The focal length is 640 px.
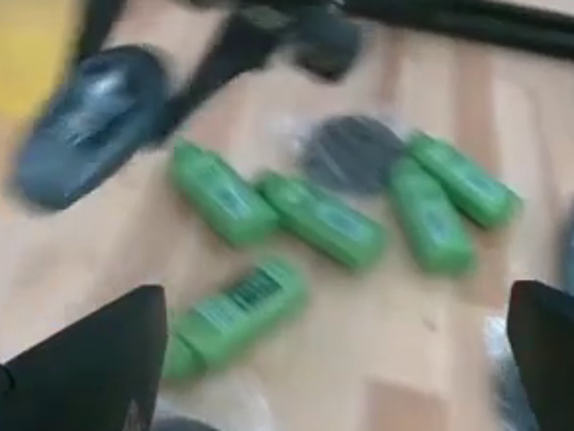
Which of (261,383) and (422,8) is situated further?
(422,8)

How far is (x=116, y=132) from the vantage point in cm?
26.0

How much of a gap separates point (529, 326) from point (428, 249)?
1.071ft

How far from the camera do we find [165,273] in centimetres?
40.6

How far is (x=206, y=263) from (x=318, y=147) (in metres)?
0.15

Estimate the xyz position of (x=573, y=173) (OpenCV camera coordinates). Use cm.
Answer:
(24.3, -3.6, 53.6)

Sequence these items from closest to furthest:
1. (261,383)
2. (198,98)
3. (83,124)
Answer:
(83,124)
(198,98)
(261,383)

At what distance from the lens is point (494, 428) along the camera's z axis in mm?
355

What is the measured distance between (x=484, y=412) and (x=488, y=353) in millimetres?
42

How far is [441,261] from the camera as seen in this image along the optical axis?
420mm

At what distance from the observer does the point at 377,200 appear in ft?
1.57

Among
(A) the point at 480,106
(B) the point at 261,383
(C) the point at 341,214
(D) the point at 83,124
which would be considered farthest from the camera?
(A) the point at 480,106

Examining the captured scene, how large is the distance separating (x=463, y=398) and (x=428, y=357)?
0.03m

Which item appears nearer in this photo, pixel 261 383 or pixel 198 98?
pixel 198 98

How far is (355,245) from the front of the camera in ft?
1.35

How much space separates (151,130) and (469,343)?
0.24 m

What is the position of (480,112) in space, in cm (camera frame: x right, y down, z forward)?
(18.1, -9.6, 59.0)

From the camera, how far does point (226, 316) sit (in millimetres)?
355

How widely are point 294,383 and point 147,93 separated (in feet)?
0.60

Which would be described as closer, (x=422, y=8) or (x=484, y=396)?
(x=484, y=396)

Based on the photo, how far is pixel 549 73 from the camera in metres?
0.66

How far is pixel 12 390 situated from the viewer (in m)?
0.07

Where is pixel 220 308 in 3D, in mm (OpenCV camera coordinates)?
(-37, 52, 359)
